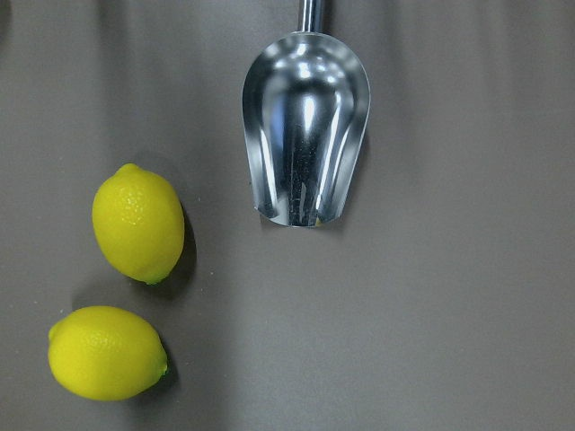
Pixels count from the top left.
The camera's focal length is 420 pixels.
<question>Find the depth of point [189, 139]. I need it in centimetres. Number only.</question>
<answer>35.9</answer>
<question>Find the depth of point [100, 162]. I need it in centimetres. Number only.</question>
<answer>36.2</answer>
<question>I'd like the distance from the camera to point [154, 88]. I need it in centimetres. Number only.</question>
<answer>36.0</answer>
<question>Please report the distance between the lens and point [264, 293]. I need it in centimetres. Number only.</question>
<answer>35.9</answer>
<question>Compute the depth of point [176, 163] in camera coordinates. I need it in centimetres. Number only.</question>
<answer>36.0</answer>
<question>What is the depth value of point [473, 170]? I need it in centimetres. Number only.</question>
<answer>35.2</answer>
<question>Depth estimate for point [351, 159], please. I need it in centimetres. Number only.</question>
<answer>33.2</answer>
